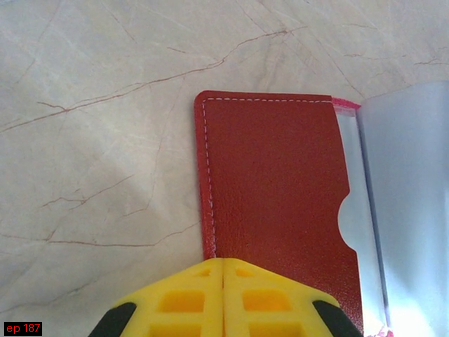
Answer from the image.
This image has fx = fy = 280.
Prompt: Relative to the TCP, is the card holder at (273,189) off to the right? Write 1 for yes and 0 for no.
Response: 1

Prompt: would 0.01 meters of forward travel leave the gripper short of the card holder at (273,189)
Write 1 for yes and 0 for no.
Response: 1

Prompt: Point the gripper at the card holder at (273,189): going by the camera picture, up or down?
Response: up

